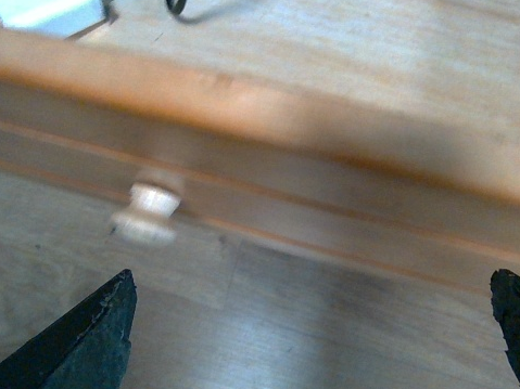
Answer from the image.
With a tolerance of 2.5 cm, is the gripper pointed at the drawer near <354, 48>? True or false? False.
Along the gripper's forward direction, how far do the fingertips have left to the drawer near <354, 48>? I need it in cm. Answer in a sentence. Along the gripper's pointing direction, the drawer near <354, 48> lies ahead of the fingertips by 15.2 cm.
